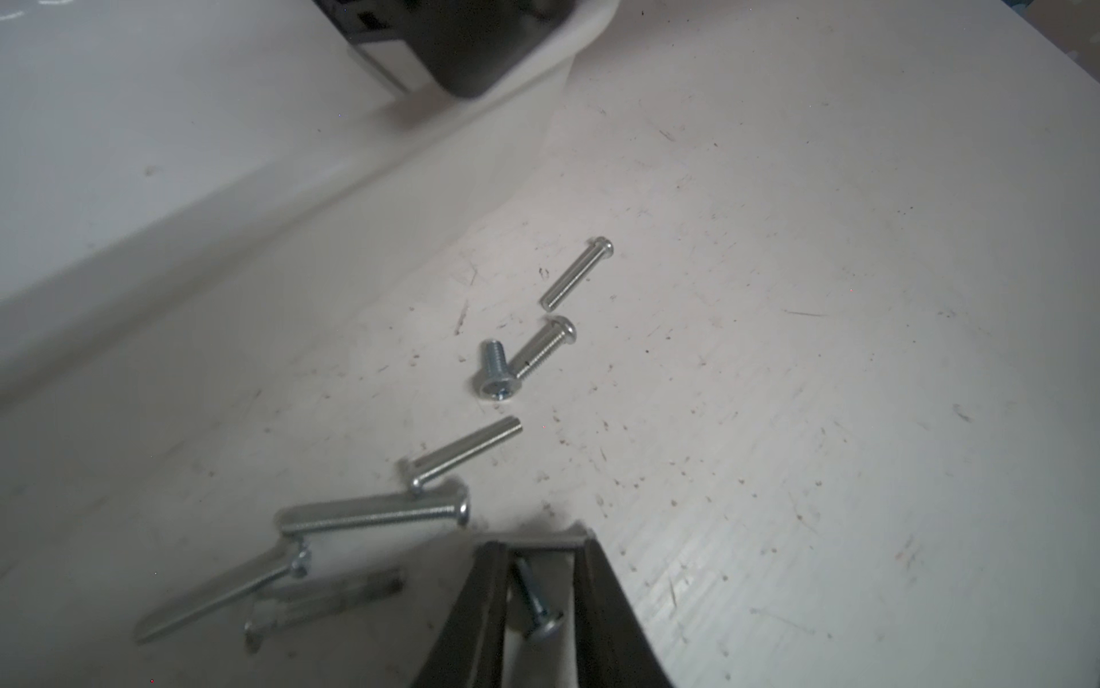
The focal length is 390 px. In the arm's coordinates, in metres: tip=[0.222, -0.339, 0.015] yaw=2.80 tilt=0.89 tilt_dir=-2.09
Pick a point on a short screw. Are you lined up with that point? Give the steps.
Short screw: at (539, 601)
Where the gripper would land if lowered straight down: (538, 552)
Offset right in the image: about 0.001 m
Offset up in the image: about -0.010 m
Image right, in the arm's axes = (cos(yaw), sin(yaw)) = (cos(2.80), sin(2.80)) = (-0.942, 0.335)
Image up, in the arm's axes = (-sin(yaw), cos(yaw)) = (-0.335, -0.942)
Move = offset right * image right + offset up * image up = 0.001 * (-0.942, 0.335) + (-0.010) * (-0.335, -0.942) = (0.002, 0.010) m
Goal = tip + move = (0.222, -0.339) + (0.002, 0.010) = (0.224, -0.329) m
Length of the move = sqrt(0.002^2 + 0.010^2) = 0.010 m
Lined up (within 0.02 m)? 0.010 < 0.02, so yes
